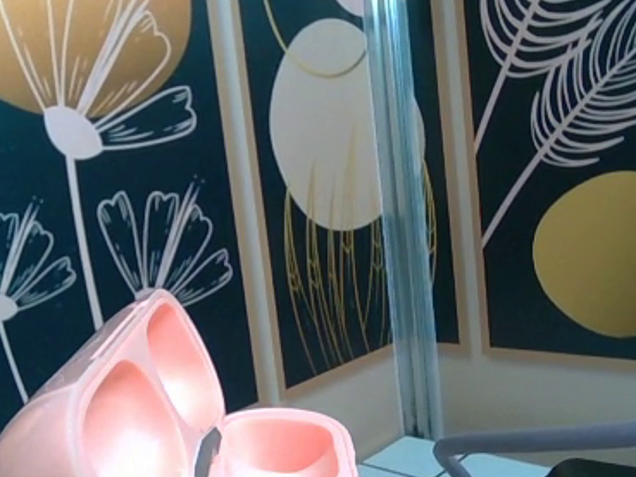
sensor-to-point at (395, 16) distance:
87.6 cm.
the point at (423, 192) camera depth:
90.0 cm.
measured depth of the point at (393, 23):
87.7 cm.
straight-line distance the point at (423, 192) to the point at (426, 333):
18.7 cm.
the point at (426, 333) camera depth:
91.6 cm.
the point at (467, 200) depth value:
86.5 cm.
the point at (392, 433) ↔ the point at (395, 16) distance:
53.8 cm.
camera-to-point at (354, 169) distance:
86.5 cm.
